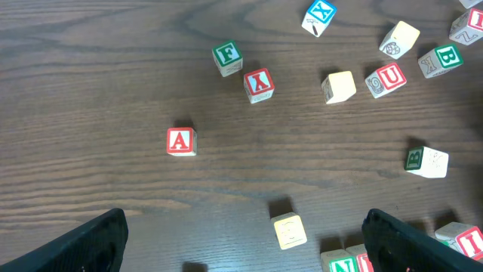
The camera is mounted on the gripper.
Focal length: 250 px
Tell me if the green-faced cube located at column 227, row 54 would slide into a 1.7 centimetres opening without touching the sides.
nope
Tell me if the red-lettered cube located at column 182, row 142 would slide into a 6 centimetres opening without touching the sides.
yep
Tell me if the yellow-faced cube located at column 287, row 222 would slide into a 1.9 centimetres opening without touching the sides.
nope
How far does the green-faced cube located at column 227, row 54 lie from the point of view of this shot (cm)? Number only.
30.8
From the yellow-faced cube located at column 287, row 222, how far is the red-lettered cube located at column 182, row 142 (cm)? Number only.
15.1
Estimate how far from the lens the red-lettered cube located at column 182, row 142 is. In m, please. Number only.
0.287
